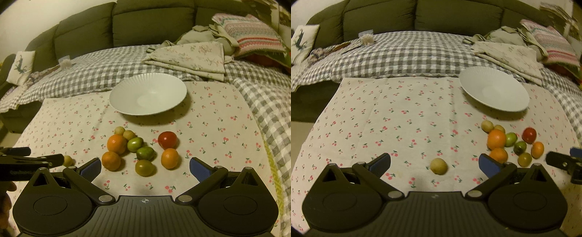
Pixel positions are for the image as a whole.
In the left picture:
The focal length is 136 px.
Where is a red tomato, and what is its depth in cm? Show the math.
Position in the image: (167, 139)
Opposite edges: (157, 141), (177, 139)
Span in the image = sqrt((177 - 157)^2 + (141 - 139)^2) = 20 px
Actual span: about 3.9 cm
Depth = focal length * actual span / span in the image = 136 * 3.9 / 20 = 26.5 cm
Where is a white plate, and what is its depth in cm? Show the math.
Position in the image: (148, 98)
Opposite edges: (109, 98), (187, 90)
Span in the image = sqrt((187 - 109)^2 + (98 - 90)^2) = 78 px
Actual span: about 21.0 cm
Depth = focal length * actual span / span in the image = 136 * 21.0 / 78 = 36.6 cm
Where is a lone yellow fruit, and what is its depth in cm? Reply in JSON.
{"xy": [67, 160], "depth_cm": 25.5}
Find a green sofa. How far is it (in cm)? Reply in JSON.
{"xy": [153, 25], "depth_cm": 69.8}
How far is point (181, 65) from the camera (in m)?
0.418
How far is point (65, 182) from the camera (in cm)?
7.3
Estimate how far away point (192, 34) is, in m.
0.567
